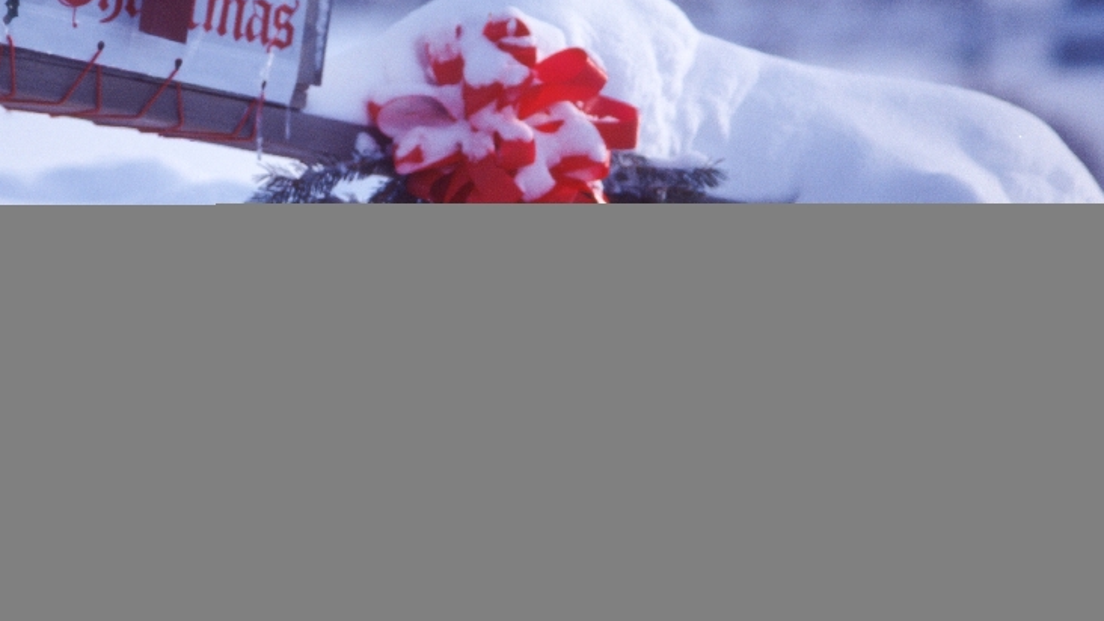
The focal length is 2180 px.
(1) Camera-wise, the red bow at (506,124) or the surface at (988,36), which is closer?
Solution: The red bow at (506,124).
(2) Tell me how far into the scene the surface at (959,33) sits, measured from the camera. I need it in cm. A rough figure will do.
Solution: Roughly 256 cm.
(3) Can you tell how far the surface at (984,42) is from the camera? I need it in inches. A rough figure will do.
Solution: Roughly 101 in.
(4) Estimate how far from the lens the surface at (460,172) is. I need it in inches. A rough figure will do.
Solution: Roughly 86 in.
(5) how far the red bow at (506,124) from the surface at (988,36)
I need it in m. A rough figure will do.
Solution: Roughly 0.72 m.
